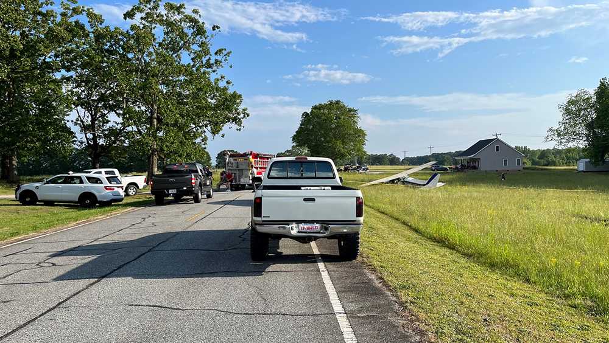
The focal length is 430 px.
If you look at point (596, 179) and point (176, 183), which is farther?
point (596, 179)

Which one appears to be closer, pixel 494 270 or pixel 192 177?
pixel 494 270

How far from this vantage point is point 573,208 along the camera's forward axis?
56.3 feet

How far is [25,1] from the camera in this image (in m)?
32.8

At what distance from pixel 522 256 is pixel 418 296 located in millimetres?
3588

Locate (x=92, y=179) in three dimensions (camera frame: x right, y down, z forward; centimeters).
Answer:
(-1018, 39, 2061)

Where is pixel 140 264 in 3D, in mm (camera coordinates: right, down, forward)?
(-2910, 1657, 7617)

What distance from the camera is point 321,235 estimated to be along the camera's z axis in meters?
7.29

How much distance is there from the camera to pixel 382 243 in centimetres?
970

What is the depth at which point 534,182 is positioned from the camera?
141 feet

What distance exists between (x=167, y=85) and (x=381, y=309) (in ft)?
112

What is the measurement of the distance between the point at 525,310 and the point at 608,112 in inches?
2746

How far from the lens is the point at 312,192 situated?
23.8ft

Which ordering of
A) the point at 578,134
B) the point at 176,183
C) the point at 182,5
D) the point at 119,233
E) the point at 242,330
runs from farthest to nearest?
1. the point at 578,134
2. the point at 182,5
3. the point at 176,183
4. the point at 119,233
5. the point at 242,330

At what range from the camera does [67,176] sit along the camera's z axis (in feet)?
67.6

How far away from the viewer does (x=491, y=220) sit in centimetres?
1295

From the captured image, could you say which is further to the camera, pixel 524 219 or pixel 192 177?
pixel 192 177

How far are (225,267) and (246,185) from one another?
87.9 ft

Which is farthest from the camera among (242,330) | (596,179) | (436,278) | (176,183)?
(596,179)

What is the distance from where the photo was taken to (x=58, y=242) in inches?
408

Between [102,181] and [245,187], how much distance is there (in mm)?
15582

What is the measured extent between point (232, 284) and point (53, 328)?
2.39 meters

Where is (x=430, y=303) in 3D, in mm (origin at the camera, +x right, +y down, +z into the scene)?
(1550, 1625, 5270)
